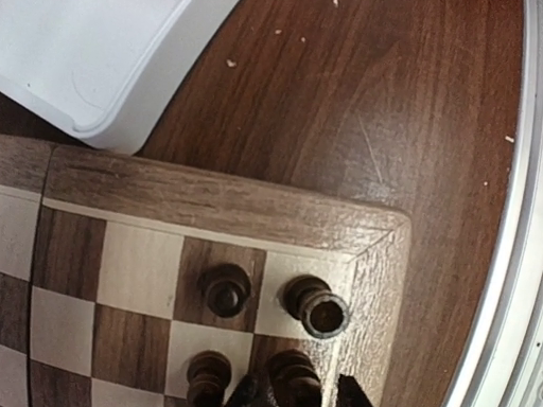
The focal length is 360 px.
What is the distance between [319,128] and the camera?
0.154 metres

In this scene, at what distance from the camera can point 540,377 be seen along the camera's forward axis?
0.153 metres

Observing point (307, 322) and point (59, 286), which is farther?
point (59, 286)

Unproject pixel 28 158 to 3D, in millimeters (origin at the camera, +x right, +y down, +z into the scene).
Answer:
(-96, -18, 118)

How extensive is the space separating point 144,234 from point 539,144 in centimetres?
21.0

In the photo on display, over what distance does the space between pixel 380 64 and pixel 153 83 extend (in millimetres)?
106

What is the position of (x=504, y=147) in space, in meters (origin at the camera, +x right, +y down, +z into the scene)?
(0.126, -0.031, 0.163)

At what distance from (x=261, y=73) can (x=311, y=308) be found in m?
0.107

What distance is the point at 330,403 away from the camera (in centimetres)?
12.2

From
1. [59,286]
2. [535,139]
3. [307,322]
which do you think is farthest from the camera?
[535,139]

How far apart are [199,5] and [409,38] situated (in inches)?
4.27

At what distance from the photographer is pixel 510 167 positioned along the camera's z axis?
0.163 meters

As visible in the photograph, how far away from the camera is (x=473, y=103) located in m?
0.163

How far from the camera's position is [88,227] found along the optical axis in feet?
0.388

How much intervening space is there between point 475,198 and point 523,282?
57mm

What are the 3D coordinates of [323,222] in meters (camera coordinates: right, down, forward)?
(0.019, 0.007, 0.127)

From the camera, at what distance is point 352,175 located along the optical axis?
15.4cm

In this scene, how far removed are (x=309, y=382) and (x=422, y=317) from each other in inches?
3.24

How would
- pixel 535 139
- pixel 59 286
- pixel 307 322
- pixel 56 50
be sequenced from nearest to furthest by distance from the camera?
pixel 307 322, pixel 59 286, pixel 56 50, pixel 535 139

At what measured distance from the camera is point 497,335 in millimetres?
154

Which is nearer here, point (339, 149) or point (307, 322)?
point (307, 322)

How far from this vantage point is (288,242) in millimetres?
125

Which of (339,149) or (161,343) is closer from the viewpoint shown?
(161,343)
